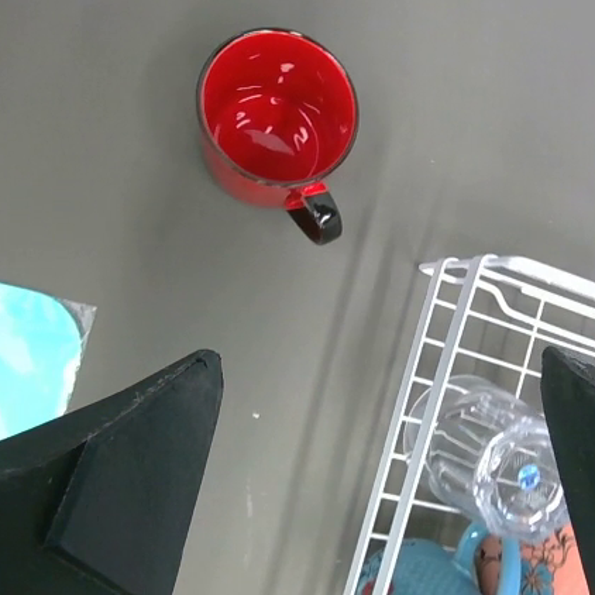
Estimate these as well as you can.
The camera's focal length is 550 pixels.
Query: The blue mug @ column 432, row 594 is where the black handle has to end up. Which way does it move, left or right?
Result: right
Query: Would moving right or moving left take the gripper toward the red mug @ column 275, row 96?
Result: left
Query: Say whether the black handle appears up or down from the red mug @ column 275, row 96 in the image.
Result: down
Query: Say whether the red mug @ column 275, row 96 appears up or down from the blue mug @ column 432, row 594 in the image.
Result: up
